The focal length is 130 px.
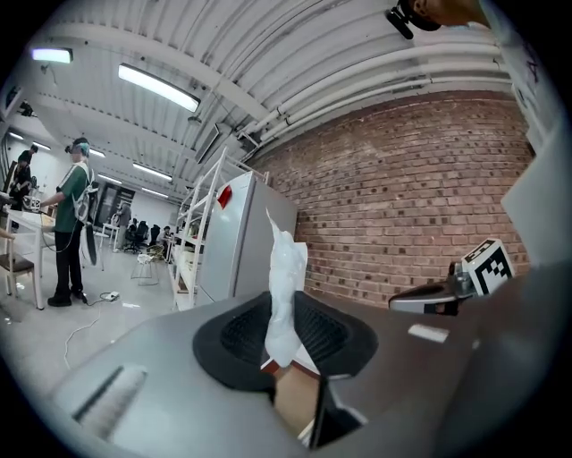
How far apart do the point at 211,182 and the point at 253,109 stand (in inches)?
46.61

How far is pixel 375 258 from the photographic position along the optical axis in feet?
2.50

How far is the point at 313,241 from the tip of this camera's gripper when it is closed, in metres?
1.03

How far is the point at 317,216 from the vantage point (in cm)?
113.1

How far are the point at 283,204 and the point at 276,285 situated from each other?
969 millimetres

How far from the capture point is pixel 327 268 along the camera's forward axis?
0.97m

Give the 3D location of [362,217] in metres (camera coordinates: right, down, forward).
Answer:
(0.564, -0.076, 0.881)

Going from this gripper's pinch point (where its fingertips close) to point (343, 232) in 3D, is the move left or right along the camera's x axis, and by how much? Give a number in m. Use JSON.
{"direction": "right", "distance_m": 0.440}

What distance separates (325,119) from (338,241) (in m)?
1.45

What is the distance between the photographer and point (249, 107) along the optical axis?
4.653 feet

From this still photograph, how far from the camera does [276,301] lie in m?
0.10

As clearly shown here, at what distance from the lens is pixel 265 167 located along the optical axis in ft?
6.26

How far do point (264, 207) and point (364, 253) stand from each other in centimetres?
73.6

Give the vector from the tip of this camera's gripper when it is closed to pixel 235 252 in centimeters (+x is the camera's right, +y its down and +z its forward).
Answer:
(-27.1, 8.0, 60.2)

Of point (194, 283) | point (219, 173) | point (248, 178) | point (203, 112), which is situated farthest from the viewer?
point (203, 112)

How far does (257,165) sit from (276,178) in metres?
0.70

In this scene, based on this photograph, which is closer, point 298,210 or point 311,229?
point 311,229

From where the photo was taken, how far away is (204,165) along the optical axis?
2675mm

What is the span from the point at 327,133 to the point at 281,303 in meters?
1.69

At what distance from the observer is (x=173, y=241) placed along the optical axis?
310.0cm

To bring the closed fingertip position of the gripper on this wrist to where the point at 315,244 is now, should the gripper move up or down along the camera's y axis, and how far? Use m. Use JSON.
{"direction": "down", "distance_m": 0.080}

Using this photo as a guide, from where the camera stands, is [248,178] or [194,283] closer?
[248,178]

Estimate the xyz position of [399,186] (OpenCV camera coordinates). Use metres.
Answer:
(0.798, -0.290, 0.741)

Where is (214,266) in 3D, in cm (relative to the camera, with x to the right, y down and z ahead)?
(-45.3, 25.0, 82.2)

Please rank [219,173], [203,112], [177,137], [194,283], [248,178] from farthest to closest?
[177,137] > [203,112] > [219,173] > [194,283] > [248,178]

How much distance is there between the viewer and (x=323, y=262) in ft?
3.29

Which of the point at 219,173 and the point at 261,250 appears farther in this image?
the point at 219,173
